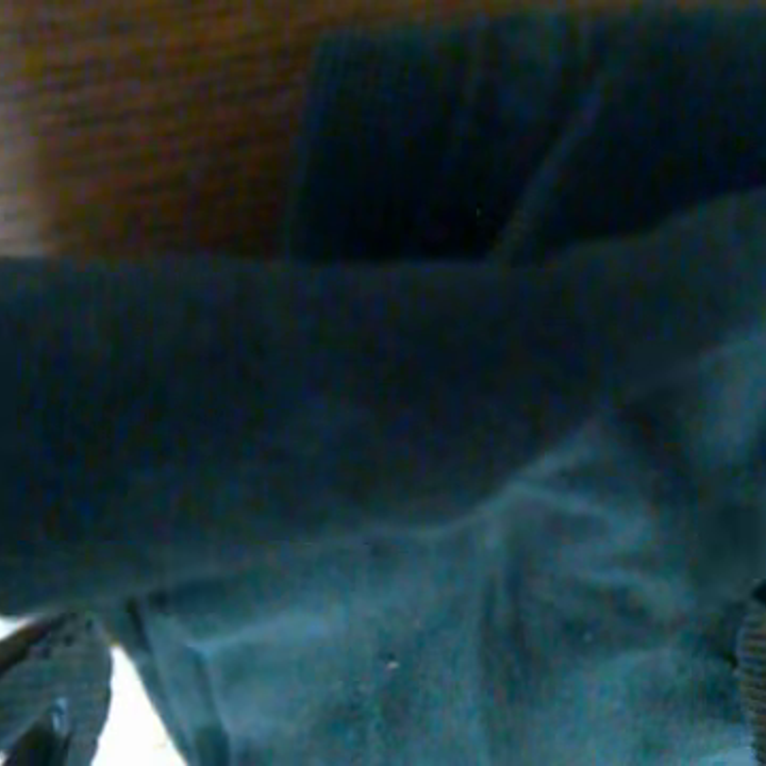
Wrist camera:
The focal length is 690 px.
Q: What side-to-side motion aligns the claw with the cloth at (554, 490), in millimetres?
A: 18 millimetres right.
